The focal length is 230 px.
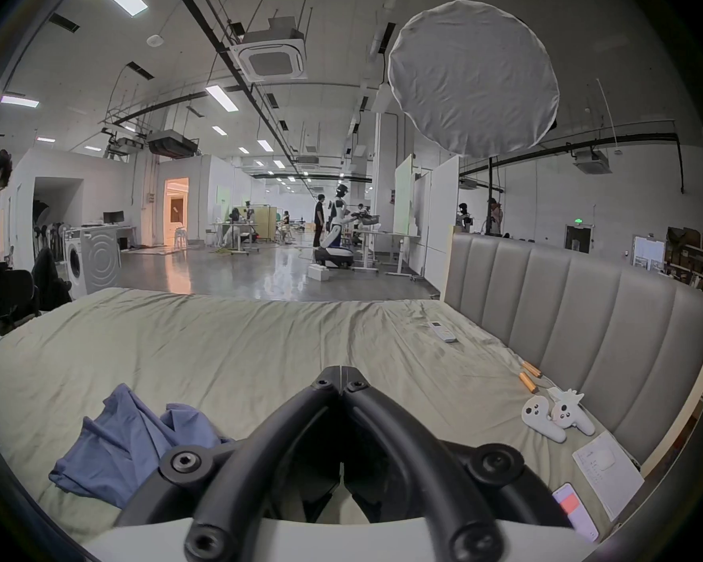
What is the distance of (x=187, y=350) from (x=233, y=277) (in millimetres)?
3022

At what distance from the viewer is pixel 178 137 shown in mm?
4292

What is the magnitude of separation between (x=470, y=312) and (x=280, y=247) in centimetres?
618.0

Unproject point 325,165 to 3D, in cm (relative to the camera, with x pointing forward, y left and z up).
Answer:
(717.2, 88.8, 404.5)

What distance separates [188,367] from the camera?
438 mm

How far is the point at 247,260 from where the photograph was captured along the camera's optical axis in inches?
175.15

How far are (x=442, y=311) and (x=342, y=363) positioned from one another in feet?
1.89

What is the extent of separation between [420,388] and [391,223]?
18.320 ft

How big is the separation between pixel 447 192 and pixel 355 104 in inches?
196.90

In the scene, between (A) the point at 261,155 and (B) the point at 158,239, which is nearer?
(B) the point at 158,239

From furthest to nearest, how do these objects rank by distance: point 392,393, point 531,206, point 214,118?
point 531,206 > point 214,118 > point 392,393

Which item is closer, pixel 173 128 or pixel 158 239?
pixel 173 128

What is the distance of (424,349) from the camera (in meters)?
0.65

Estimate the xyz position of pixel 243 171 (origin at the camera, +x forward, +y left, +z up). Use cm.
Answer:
(685.7, 386.0, 393.4)

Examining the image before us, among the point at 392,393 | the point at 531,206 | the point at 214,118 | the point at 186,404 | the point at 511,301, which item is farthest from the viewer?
the point at 531,206

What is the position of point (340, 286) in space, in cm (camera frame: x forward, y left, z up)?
(302.9, 14.6, -7.8)

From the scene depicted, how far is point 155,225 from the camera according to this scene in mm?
5287

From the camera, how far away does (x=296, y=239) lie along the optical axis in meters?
6.83

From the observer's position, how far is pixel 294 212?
22.564 ft

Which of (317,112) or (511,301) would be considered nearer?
(511,301)

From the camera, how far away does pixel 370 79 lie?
375.7 cm

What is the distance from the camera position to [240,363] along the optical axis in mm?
505

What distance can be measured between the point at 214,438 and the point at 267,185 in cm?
775.0
